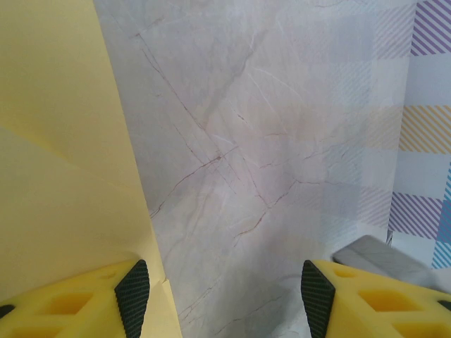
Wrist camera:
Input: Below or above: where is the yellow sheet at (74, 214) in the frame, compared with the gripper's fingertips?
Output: Above.
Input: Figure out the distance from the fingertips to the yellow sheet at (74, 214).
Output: Approximately 0.050 m.
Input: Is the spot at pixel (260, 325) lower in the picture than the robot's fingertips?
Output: Yes.
